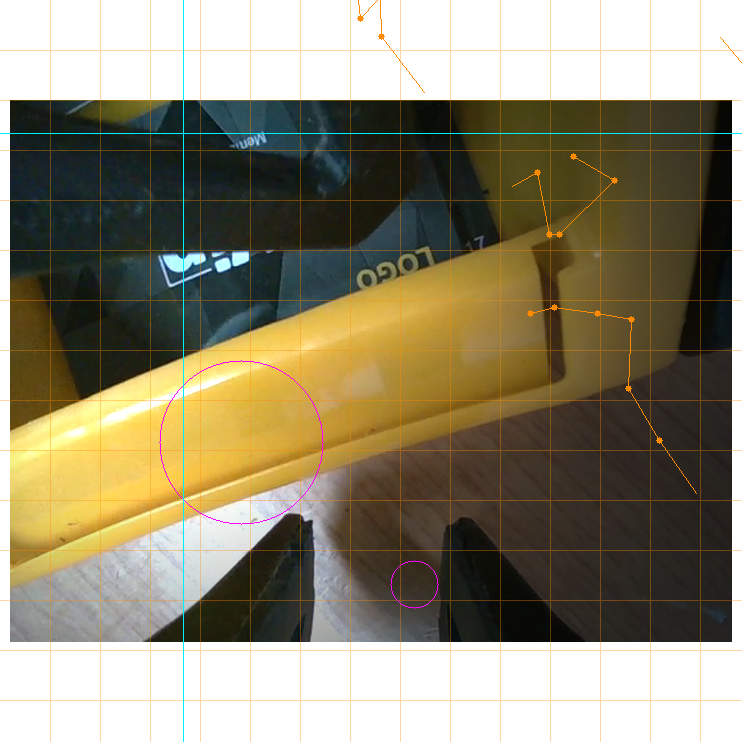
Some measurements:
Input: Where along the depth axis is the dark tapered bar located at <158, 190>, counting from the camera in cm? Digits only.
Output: 4.4
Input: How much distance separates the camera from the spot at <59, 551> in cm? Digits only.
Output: 6.7
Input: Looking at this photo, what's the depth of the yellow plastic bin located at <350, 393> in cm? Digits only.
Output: 5.6
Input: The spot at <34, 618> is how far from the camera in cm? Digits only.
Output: 12.1
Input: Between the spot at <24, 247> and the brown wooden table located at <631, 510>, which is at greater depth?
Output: brown wooden table located at <631, 510>
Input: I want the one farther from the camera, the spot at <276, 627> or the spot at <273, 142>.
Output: spot at <273, 142>
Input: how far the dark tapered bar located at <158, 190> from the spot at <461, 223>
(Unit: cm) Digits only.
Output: 5.8
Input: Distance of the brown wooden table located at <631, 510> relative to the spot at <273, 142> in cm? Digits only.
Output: 10.1
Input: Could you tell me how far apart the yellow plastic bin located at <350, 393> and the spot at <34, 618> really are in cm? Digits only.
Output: 11.7
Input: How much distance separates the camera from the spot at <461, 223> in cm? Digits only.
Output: 9.0
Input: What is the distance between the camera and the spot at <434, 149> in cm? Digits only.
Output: 9.2
